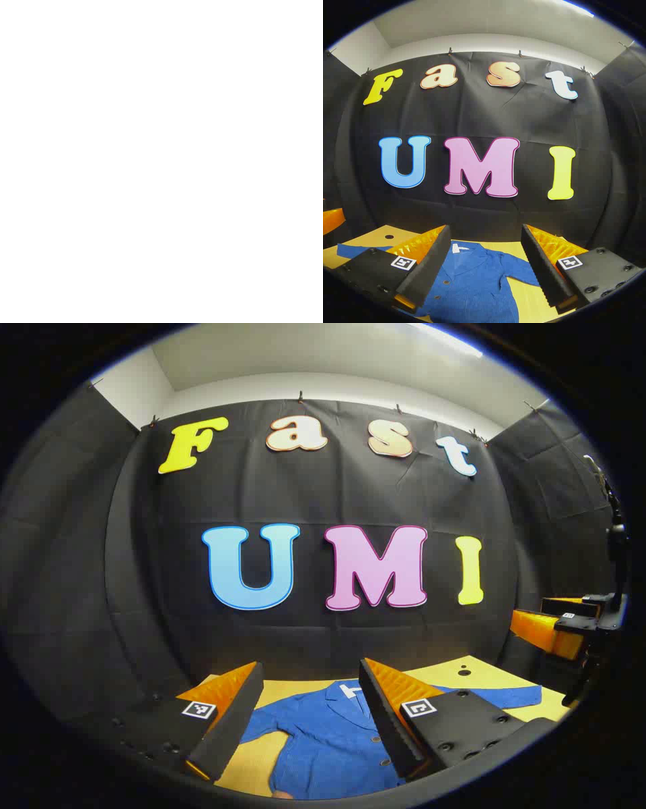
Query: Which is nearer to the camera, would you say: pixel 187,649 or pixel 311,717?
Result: The nearer one is pixel 311,717.
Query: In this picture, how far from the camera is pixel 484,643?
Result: I'd say 71.2 cm.
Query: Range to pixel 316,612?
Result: Somewhere near 67.6 cm.
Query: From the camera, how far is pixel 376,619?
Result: 68.5 cm.
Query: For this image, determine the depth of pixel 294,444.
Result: Pixel 294,444 sits about 68.9 cm away.
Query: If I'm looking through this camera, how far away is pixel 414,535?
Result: I'd say 70.8 cm.
